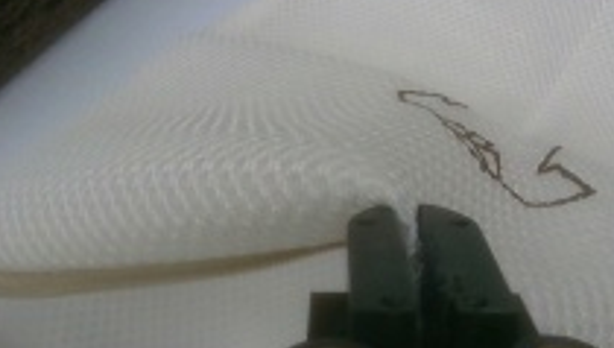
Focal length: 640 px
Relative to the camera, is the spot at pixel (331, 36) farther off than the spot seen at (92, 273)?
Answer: Yes
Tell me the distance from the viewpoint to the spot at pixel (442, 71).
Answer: 10.9 inches
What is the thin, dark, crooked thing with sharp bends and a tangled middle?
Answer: It looks like a piece of dark thread or string.
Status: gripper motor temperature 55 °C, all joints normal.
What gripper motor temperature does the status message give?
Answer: 55 °C
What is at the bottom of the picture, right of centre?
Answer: Dark gripper jaws
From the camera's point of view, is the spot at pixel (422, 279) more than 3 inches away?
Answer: Yes
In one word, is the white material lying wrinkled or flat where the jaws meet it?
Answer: Wrinkled
